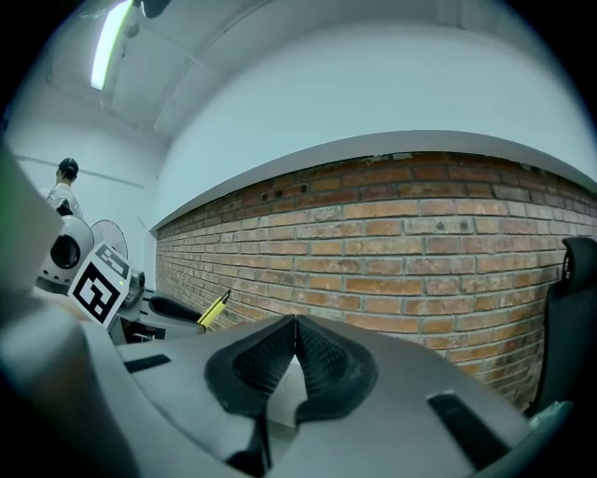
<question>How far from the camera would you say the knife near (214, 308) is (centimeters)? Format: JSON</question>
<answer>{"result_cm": 19.2}</answer>
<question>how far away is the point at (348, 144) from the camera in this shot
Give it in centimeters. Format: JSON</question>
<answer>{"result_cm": 33.6}</answer>
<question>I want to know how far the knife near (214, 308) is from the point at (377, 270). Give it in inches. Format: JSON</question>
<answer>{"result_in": 16.1}</answer>
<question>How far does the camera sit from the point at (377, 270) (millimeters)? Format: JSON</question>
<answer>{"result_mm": 377}</answer>
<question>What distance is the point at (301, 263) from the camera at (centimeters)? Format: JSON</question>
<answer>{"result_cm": 49.0}</answer>
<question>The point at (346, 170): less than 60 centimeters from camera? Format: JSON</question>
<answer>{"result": true}</answer>
